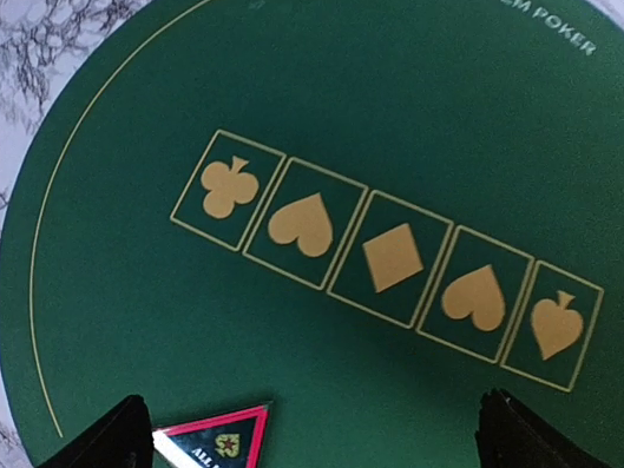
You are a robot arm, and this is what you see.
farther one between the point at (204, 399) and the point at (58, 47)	the point at (58, 47)
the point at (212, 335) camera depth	18.9 centimeters
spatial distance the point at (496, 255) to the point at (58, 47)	33.6 centimeters
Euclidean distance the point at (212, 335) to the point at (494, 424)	13.9 centimeters
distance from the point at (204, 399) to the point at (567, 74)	27.3 centimeters
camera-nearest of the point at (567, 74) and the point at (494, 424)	the point at (494, 424)
